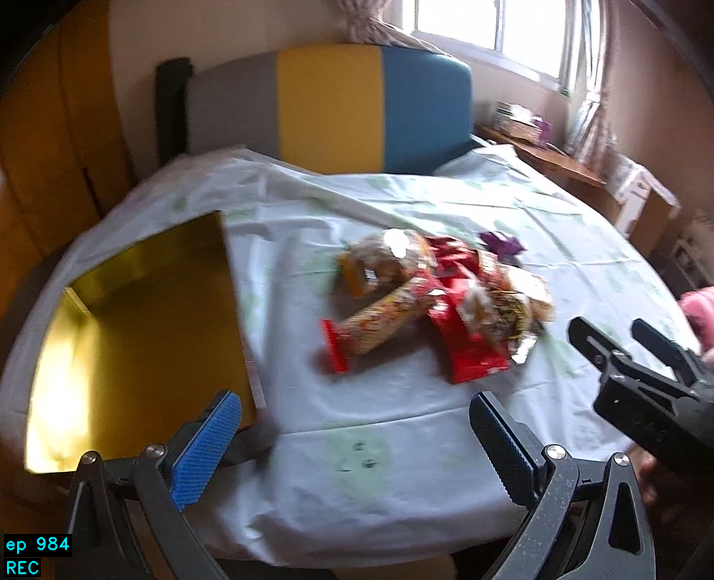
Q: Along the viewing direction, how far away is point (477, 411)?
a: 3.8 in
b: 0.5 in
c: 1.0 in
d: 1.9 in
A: a
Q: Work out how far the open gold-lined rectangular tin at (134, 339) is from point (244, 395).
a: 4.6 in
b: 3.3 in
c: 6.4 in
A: c
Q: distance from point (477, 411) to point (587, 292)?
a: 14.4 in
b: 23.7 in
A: a
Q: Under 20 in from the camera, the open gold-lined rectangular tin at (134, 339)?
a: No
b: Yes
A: b
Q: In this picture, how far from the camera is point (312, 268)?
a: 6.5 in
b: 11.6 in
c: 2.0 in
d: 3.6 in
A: b
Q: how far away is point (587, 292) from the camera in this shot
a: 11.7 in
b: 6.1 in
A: a
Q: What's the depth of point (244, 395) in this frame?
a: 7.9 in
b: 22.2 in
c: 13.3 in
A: a
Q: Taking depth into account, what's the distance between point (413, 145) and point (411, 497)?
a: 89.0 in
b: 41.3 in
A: b
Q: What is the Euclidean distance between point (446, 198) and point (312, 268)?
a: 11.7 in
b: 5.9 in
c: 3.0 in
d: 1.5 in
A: a
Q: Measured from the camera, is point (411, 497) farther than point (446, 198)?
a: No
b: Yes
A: a
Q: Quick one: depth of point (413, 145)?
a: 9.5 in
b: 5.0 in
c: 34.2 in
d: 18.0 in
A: c
